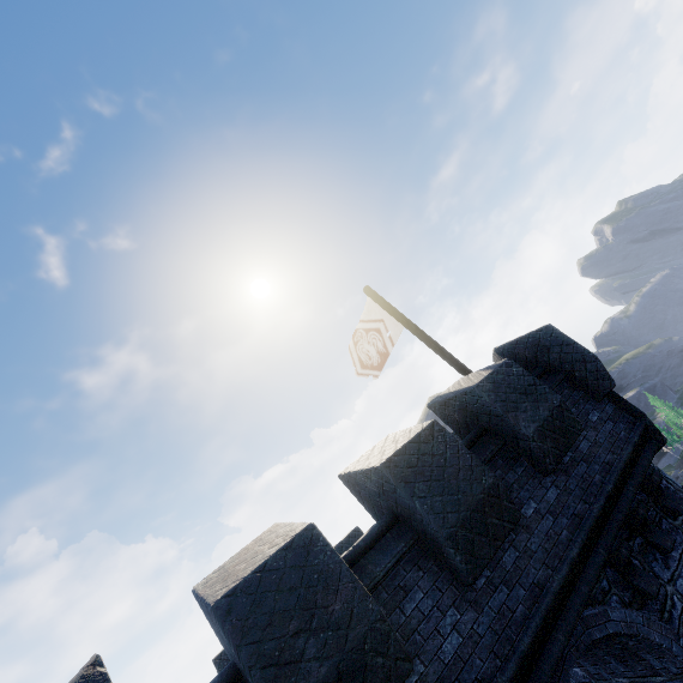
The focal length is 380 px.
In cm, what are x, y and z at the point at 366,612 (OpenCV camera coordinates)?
(26, 290, 398)

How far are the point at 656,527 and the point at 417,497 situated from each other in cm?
483

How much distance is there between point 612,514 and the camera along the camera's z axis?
6278 mm

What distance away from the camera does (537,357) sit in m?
8.55

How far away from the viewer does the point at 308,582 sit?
13.3ft

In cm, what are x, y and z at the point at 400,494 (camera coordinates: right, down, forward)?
(80, 208, 511)

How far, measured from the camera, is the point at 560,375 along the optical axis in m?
8.16

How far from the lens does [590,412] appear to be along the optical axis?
7688mm

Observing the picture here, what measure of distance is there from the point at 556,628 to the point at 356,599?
2921 millimetres

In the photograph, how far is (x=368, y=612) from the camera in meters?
3.99

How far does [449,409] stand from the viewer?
7.32 metres

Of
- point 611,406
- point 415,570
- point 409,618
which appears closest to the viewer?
point 409,618

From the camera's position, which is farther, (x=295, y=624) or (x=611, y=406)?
(x=611, y=406)

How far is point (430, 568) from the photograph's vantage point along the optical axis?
16.2 feet

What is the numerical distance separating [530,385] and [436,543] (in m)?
3.60

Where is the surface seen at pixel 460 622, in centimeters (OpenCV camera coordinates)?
(146, 345, 457)

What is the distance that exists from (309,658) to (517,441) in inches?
180

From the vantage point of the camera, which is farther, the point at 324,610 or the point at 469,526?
the point at 469,526

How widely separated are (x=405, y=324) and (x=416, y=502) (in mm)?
5907

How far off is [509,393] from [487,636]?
12.1ft

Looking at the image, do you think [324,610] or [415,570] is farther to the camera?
[415,570]

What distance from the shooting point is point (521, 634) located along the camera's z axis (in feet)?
15.2

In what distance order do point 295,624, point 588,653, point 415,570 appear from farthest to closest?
point 588,653 > point 415,570 > point 295,624
